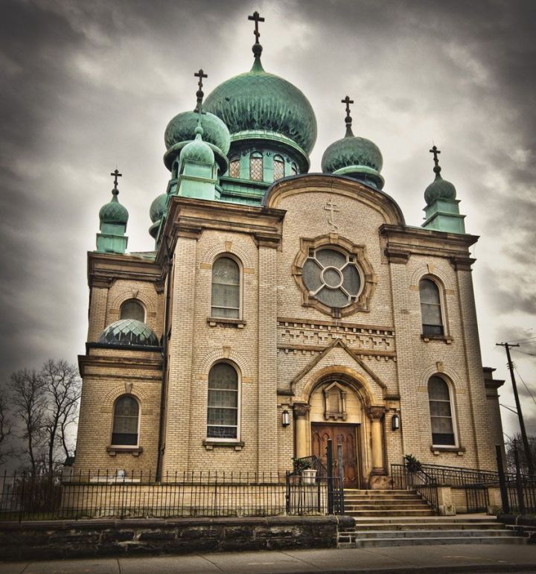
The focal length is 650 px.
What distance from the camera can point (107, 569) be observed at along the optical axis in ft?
33.9

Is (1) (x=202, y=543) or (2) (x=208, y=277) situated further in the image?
(2) (x=208, y=277)

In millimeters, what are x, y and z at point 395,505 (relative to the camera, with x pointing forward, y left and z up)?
(18000, -3544, -6076)

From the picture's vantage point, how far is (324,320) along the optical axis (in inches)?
844

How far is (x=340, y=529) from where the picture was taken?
13188 millimetres

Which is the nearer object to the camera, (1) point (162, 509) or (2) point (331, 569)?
(2) point (331, 569)

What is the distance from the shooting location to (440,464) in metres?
21.0

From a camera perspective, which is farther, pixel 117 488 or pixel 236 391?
pixel 236 391

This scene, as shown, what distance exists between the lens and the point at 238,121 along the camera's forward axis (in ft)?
97.1

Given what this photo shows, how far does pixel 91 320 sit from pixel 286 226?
8957 mm

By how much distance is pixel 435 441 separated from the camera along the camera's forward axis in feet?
70.5

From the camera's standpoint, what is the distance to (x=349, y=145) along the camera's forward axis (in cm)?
2970

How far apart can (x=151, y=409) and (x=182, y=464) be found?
3140 mm

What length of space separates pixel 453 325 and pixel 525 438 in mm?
12600

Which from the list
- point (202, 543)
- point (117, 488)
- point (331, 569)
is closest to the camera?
point (331, 569)

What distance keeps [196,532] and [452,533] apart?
621 centimetres

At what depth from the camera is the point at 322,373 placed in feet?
67.5

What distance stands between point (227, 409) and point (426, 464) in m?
6.59

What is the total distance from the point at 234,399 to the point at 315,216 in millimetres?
7181

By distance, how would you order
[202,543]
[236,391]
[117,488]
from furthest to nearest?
[236,391]
[117,488]
[202,543]

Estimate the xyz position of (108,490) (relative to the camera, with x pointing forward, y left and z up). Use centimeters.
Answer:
(1588, 391, -498)

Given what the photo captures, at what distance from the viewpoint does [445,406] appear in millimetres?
22156

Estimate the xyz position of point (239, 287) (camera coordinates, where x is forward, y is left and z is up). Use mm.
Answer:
(21188, 937, 0)
